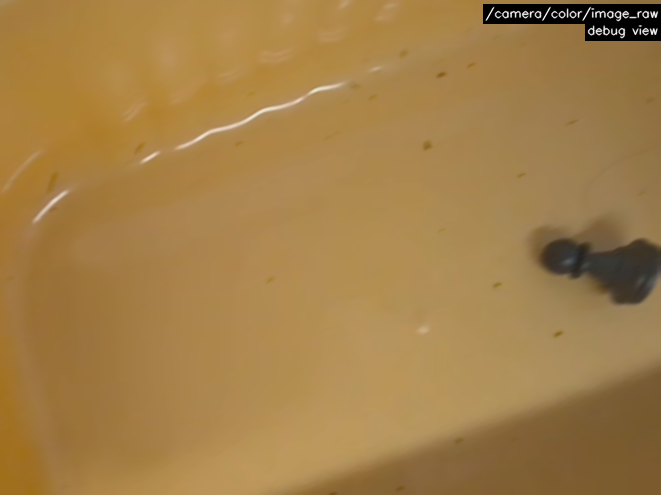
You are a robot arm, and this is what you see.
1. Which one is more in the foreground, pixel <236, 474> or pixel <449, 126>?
pixel <236, 474>
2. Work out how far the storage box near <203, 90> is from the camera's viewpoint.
0.160 m
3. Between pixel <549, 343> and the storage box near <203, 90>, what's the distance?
0.109 m
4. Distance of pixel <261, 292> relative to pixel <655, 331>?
0.101 m
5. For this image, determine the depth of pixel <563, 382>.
0.182 m
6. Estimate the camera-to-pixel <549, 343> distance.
0.183 m
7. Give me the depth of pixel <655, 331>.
0.189 m
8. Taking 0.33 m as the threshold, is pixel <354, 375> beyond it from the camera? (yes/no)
no
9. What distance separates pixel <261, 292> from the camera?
0.168 m
